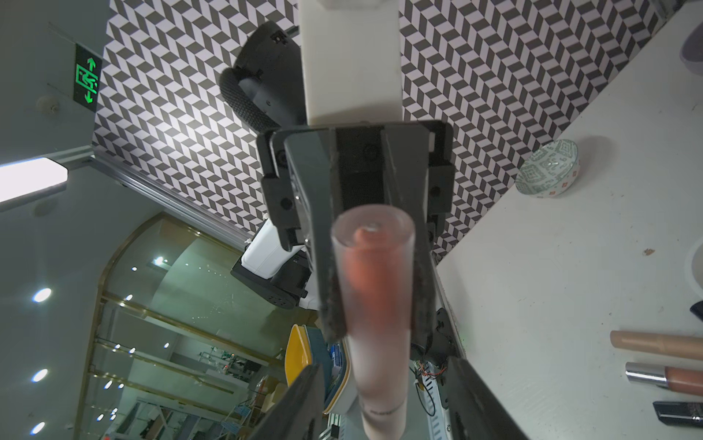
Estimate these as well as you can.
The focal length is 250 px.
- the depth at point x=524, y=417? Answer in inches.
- 13.7 in
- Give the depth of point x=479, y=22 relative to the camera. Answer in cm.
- 48.8 cm
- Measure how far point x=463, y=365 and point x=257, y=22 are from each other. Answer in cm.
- 61.1 cm
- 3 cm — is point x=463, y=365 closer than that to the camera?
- no
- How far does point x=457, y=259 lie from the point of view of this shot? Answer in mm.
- 633 mm
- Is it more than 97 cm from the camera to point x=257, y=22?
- no
